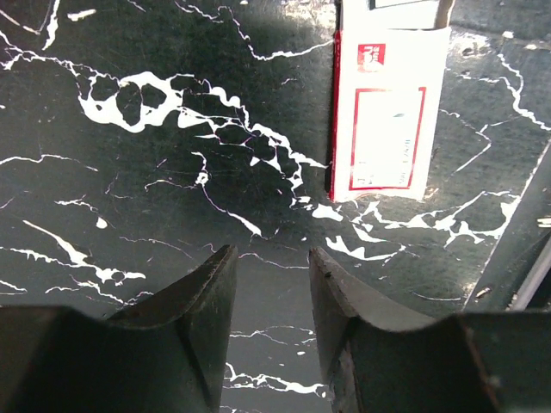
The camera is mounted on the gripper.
Find the box and give the pixel.
[387, 112]

Does the gap between the lens and the spot at pixel [287, 95] exceed 30 cm?
No

Estimate depth: the spot at pixel [398, 225]. Answer in centimeters. Tell me briefly.
Seen from the camera, the spot at pixel [398, 225] lies at a depth of 16.3 cm.

